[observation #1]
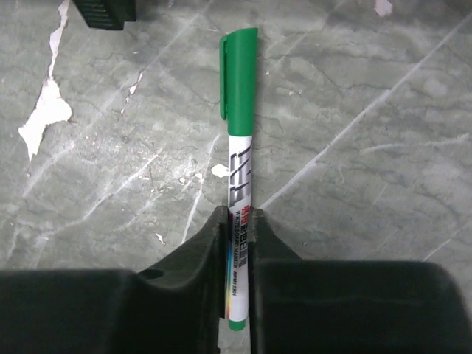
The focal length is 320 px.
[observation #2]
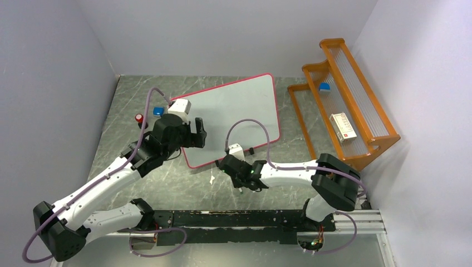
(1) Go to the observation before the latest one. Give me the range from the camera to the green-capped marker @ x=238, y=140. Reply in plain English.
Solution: In camera coordinates, the green-capped marker @ x=238, y=140 has a depth of 13.6 cm.
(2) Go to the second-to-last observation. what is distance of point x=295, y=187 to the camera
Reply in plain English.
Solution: Point x=295, y=187 is at a depth of 14.7 cm.
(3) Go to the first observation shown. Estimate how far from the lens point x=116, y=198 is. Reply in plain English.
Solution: Relative to the camera, point x=116, y=198 sits at a depth of 15.6 cm.
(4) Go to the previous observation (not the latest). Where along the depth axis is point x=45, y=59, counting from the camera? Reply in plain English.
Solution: Judging by eye, point x=45, y=59 is 14.0 cm from the camera.
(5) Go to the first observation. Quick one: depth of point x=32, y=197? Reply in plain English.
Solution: From where the picture was taken, point x=32, y=197 is about 16.0 cm away.
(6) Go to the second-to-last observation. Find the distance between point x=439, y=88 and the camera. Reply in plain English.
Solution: The estimated depth of point x=439, y=88 from the camera is 12.8 cm.
